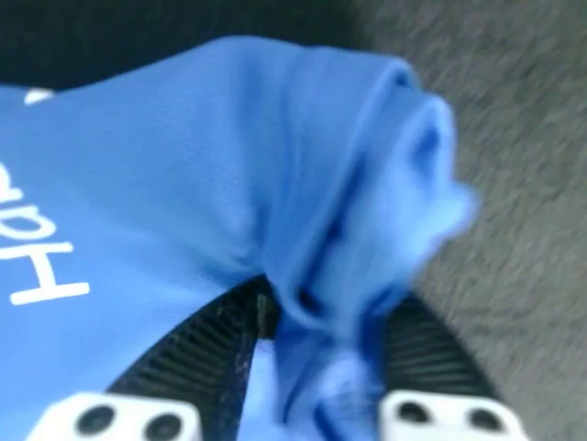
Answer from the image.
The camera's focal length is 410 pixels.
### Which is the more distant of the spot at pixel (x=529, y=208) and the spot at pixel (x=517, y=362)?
The spot at pixel (x=517, y=362)

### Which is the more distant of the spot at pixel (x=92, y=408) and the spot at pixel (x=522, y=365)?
The spot at pixel (x=522, y=365)

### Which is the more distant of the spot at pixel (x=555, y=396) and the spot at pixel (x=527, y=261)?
The spot at pixel (x=555, y=396)

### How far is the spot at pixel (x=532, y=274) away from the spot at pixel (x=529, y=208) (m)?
0.02 meters

